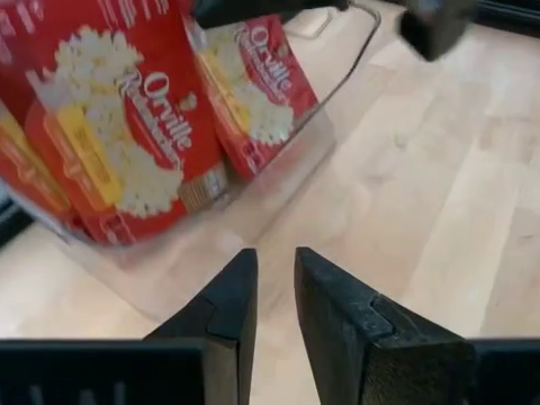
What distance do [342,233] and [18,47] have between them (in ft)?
0.732

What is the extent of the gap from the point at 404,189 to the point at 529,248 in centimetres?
9.2

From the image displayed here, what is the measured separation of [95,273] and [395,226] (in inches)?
8.54

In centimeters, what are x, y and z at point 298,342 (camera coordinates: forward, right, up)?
(21.8, 1.7, -8.4)

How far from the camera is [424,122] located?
1.156 feet

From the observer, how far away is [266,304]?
0.763ft

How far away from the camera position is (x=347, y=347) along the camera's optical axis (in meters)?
0.067

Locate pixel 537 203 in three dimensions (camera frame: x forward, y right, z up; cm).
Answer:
(29.3, 20.5, 0.0)

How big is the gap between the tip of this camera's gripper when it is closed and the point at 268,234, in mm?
157

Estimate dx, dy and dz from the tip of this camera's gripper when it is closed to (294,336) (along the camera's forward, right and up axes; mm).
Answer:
(110, 12, -61)

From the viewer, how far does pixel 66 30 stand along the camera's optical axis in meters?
0.174

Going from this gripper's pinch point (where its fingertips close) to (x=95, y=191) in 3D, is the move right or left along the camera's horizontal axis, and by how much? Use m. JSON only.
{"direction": "left", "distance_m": 0.102}

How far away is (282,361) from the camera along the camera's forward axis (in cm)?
21.1

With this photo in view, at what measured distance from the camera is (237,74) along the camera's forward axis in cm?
25.7

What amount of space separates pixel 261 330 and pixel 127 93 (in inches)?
6.30

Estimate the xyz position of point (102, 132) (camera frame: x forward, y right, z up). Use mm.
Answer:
(197, -93, 39)

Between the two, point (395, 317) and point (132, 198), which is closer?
point (395, 317)

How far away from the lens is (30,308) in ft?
0.731

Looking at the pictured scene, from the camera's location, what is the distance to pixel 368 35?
17.91 inches

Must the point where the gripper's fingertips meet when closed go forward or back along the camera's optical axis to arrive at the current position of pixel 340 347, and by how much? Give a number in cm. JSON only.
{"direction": "back", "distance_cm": 4.0}

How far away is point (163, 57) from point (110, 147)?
63mm

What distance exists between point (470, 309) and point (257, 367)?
0.456ft

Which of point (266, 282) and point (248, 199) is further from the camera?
point (248, 199)

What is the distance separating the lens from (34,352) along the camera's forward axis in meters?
0.033

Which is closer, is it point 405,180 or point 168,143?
point 168,143

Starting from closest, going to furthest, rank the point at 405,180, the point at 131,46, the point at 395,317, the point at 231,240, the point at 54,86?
the point at 395,317
the point at 54,86
the point at 131,46
the point at 231,240
the point at 405,180

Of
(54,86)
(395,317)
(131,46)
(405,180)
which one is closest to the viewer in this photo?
(395,317)
